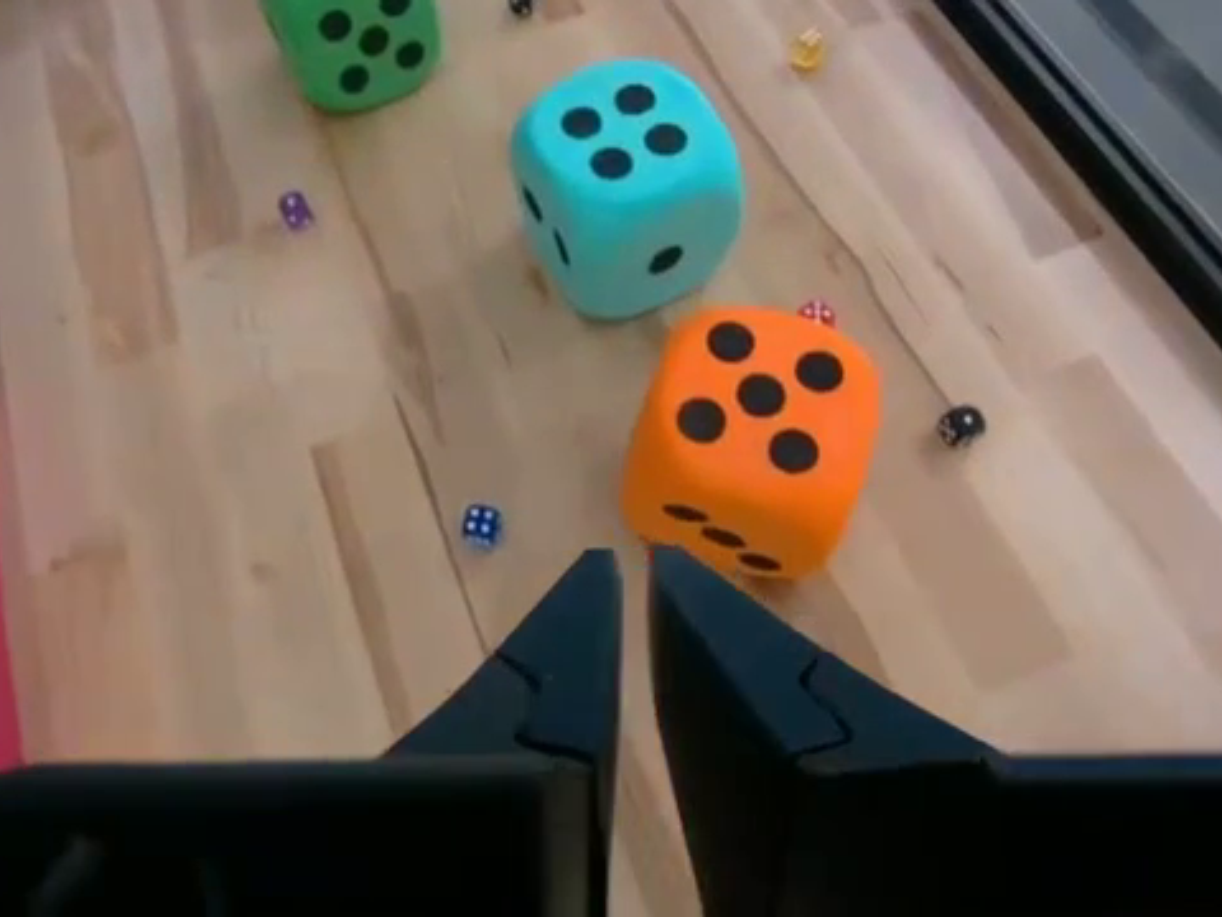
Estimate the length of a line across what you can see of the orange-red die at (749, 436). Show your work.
Actual size ~ 7.7 cm
Endpoints: (643, 410), (866, 465)
Size in the image = sqrt((866 - 643)**2 + (465 - 410)**2) = 230 px
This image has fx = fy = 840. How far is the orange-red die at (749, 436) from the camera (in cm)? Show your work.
Depth = focal length * actual size / size in the image = 840 * 7.7 / 230 = 28.1 cm
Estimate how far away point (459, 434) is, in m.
0.376
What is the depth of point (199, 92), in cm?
46.8
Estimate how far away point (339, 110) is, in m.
0.451
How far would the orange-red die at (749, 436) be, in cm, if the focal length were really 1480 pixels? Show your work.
Depth = focal length * actual size / size in the image = 1480 * 7.7 / 230 = 49.5 cm
